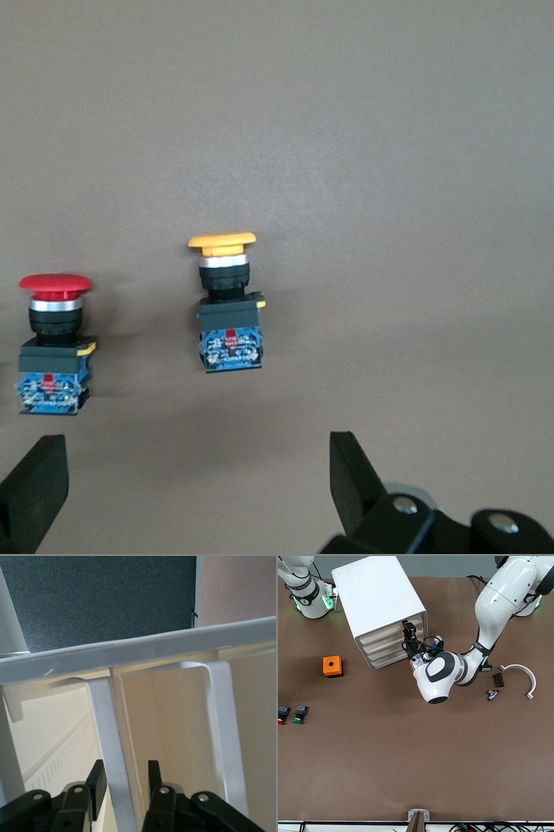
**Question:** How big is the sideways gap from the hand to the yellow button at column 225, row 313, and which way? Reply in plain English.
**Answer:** With respect to the gripper tips, the lateral displacement of the yellow button at column 225, row 313 is 1.1 cm to the right.

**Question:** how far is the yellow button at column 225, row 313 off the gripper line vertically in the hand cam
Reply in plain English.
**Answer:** The gripper's vertical error to the yellow button at column 225, row 313, expressed in its own frame, is 2.9 cm up.

